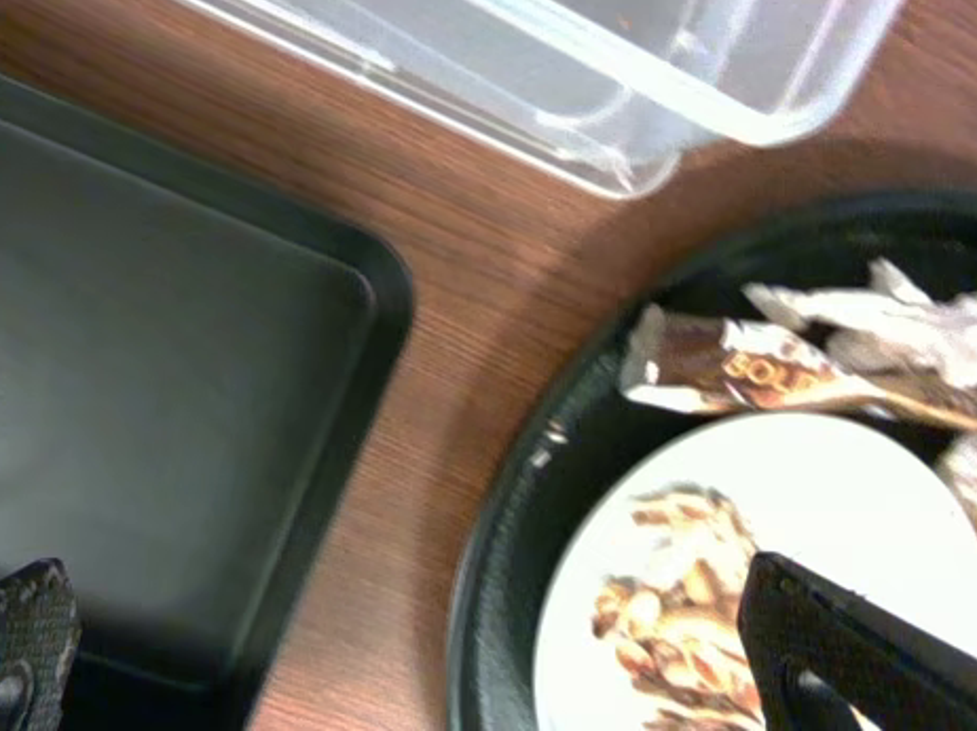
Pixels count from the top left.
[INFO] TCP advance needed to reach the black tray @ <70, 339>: 147 mm.
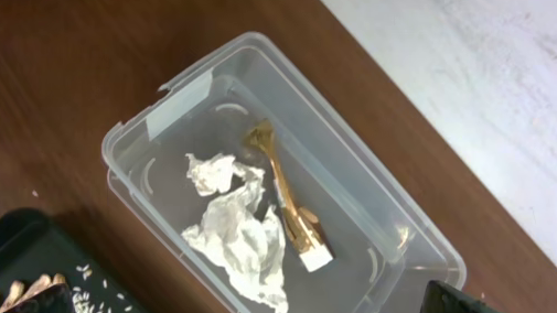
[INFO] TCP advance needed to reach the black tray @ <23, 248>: 199 mm.
